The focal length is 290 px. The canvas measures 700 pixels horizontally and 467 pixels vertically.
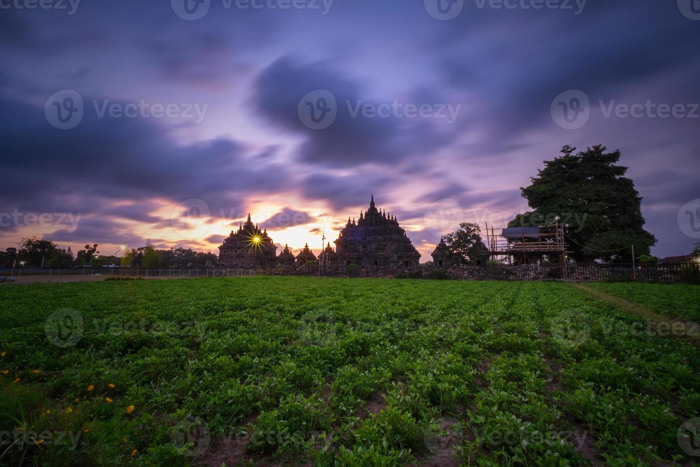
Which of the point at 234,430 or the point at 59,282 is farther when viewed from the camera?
the point at 59,282

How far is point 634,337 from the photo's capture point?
658 centimetres

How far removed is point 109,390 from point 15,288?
2065 cm

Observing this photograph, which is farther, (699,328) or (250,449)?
(699,328)

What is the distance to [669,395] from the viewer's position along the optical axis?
3.90 metres

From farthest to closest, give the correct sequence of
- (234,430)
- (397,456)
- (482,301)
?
(482,301) > (234,430) > (397,456)

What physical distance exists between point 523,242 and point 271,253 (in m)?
43.3

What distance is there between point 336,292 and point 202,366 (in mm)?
10924

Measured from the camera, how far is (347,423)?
3.20 m

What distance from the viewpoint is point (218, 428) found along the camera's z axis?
3.08 m

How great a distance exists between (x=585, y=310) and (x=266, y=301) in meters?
11.5

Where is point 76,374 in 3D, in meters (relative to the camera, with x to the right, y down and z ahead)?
(-3.85, 1.99, 4.08)

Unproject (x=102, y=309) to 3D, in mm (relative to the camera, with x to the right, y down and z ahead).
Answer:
(-8050, 2456, 9414)

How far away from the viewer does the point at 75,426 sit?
275cm

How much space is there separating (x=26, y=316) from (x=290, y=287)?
11923 millimetres

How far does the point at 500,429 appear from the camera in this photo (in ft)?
9.78

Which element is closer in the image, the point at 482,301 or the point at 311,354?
the point at 311,354

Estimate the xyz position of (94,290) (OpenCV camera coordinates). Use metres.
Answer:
(-14.08, 3.16, 15.91)

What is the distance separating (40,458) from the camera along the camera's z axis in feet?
7.55

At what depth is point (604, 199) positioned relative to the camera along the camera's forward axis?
33.6 meters

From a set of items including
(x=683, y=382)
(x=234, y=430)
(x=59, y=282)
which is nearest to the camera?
(x=234, y=430)

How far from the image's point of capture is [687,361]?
16.3 ft

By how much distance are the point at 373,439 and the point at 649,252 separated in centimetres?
4226
